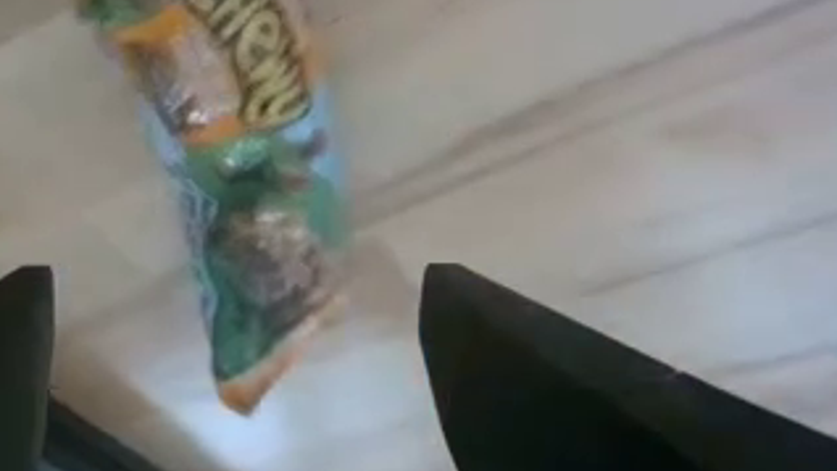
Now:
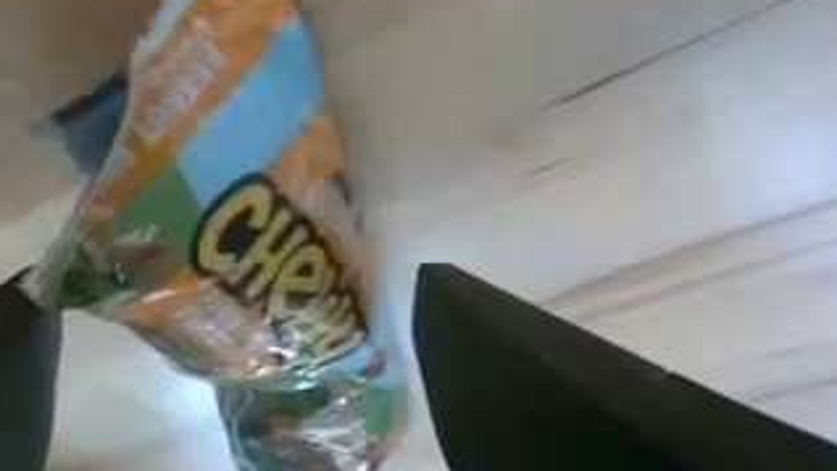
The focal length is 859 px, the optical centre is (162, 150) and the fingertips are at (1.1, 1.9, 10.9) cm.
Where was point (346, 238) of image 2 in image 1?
[296, 20]
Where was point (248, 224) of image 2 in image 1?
out of view
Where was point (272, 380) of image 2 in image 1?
[232, 149]
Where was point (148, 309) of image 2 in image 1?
[150, 30]
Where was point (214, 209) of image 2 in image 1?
out of view
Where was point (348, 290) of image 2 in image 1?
[297, 60]
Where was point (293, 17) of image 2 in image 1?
out of view
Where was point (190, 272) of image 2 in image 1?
[182, 6]
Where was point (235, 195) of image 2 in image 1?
out of view
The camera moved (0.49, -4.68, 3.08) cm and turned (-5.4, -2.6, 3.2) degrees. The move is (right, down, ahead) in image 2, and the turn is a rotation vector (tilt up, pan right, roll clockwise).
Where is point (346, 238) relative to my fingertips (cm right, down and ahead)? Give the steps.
Match in image 1: (296, 20)
Lens distortion: small
Without the rotation = (296, 20) rotated by (5.4, 2.6, -3.2) degrees = (329, -74)
Parallax in y = -74 - 238 = -312 px
Pixels from centre = -74 - 150 = -224 px
Depth = (focal length · move down - pixels from centre · move ahead) / parallax = (859 · (-4.68) - (-224) · 3.08) / (-312) = (-4020.12 - (-689.92)) / (-312) = -3330.2 / (-312) = 10.7 cm
Right of the camera = (x - centre x) · depth / focal length = (346 - 162) · 10.7 / 859 = 2.3 cm
Down from the camera = (y - centre y) · depth / focal length = (238 - 150) · 10.7 / 859 = 1.1 cm
From the fingertips = (right, down, depth) - fingertips = (2.3, 1.1, 10.7) - (1.1, 1.9, 10.9) = (1.2, -0.8, -0.2) cm
Between the fingers? yes
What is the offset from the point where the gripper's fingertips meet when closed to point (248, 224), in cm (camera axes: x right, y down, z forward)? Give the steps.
Match in image 1: out of view, so can't triangulate
Depth ≈ 9.2 cm
Right of the camera = (x - centre x) · depth / focal length = (248 - 162) · 9.2 / 859 = 0.9 cm
Down from the camera = (y - centre y) · depth / focal length = (224 - 150) · 9.2 / 859 = 0.8 cm
From the fingertips = (right, down, depth) - fingertips = (0.9, 0.8, 9.2) - (1.1, 1.9, 10.9) = (-0.2, -1.1, -1.7) cm
Between the fingers? maybe
